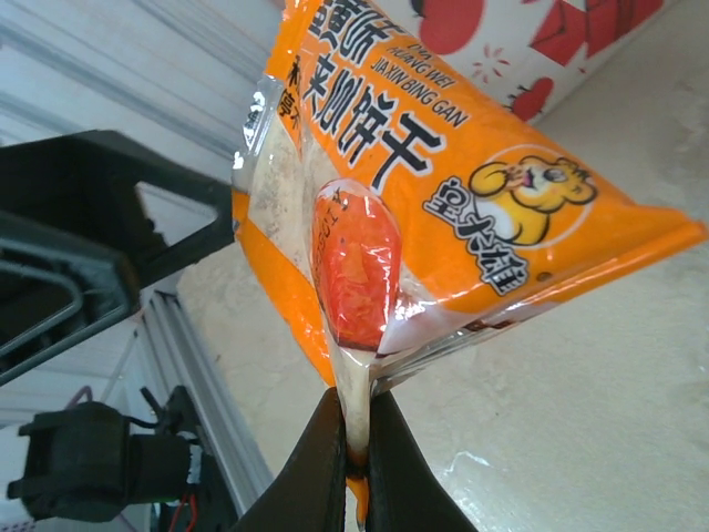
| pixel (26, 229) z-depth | 4.1 inches |
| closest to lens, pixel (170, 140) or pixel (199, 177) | pixel (199, 177) |
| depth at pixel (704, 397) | 7.4 inches |
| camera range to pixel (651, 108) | 9.4 inches |
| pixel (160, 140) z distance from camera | 23.7 inches |
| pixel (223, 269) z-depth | 21.4 inches |
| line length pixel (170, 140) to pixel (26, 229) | 22.1 inches |
